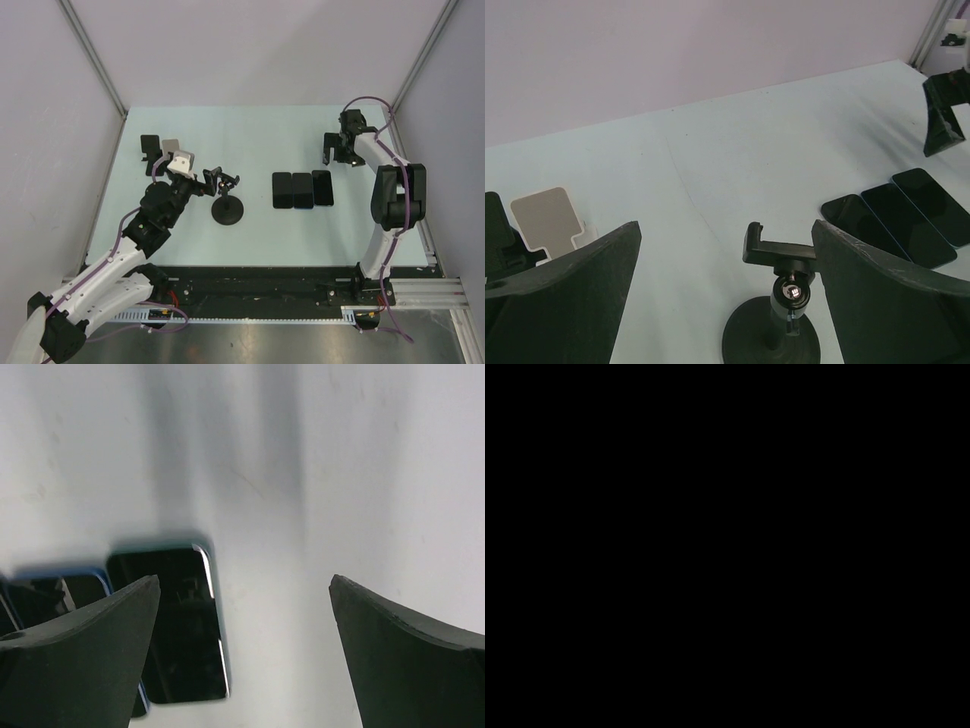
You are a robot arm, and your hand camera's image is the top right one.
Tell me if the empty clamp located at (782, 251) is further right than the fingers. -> yes
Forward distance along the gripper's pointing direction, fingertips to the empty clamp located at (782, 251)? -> The empty clamp located at (782, 251) is 1.8 cm ahead.
